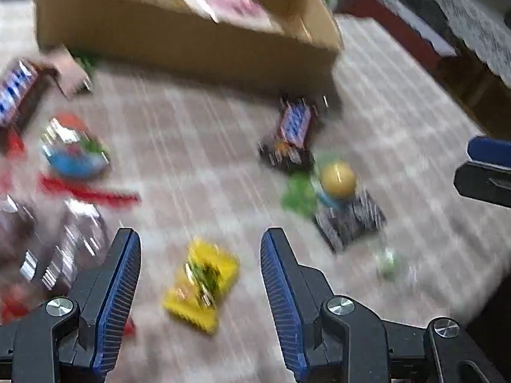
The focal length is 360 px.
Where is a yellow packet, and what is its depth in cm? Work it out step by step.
Location: (207, 274)
Endpoints: (177, 272), (224, 295)
Apparent size = sqrt((224 - 177)**2 + (295 - 272)**2) = 52 px
Actual size ~ 2.6 cm
Depth = focal length * actual size / apparent size = 360 * 2.6 / 52 = 18.0 cm
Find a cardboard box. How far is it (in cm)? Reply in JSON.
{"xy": [102, 0], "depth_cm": 24.1}
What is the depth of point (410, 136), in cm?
32.8
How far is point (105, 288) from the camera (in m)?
0.085
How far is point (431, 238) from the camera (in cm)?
23.9
